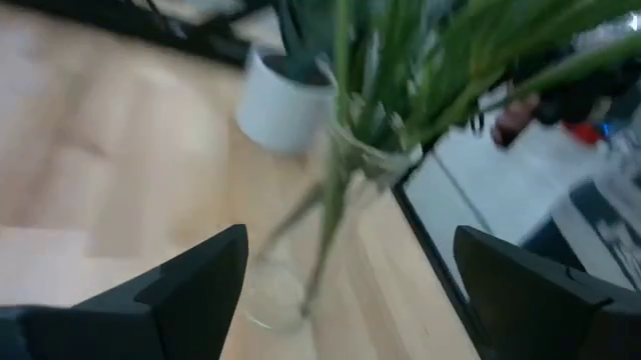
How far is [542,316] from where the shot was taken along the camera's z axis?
0.069 m

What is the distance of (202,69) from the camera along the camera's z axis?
0.414 metres

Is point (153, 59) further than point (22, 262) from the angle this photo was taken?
Yes

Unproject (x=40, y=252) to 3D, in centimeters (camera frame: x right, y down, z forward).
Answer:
(-17.1, 4.2, 19.4)

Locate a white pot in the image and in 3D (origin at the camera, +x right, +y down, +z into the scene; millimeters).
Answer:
(285, 100), at (-36, -80, 316)

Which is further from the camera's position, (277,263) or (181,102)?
(181,102)

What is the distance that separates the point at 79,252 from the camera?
0.202 metres

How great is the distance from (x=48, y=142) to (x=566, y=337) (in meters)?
0.327

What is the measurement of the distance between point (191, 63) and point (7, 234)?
289 mm

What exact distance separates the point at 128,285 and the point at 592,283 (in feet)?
0.312

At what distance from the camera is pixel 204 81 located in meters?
0.399

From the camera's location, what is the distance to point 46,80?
0.958ft

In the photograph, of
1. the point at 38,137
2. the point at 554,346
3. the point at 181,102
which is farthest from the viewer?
the point at 181,102

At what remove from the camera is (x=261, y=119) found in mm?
335

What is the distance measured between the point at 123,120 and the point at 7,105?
79mm

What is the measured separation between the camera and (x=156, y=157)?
283mm

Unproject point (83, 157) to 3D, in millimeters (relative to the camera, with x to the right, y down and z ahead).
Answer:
(-188, -20, 252)

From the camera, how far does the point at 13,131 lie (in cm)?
24.4
